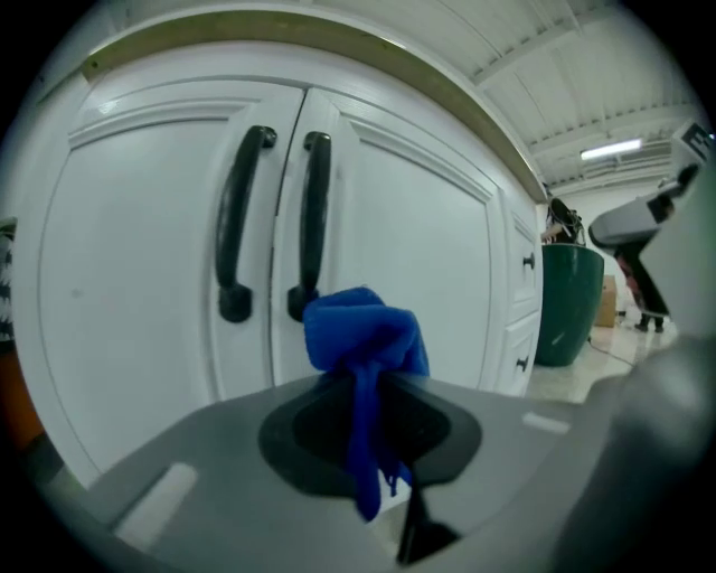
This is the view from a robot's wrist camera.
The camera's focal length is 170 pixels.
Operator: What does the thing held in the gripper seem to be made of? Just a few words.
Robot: Soft fabric
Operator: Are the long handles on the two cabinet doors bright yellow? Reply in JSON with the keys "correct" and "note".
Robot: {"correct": false, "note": "The long handles on the cabinet doors are dark, close to black, not bright yellow."}
Operator: How far are the spot at pixel (280, 282) and the handles @ (314, 218) from each other (m)?
Robot: Estimated: 0.041 m.
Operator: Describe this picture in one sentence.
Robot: A gripper holds a blue cloth in front of a white cabinet with dark handles, with a large green rounded object and part of a robot arm off to the right in a big white room.
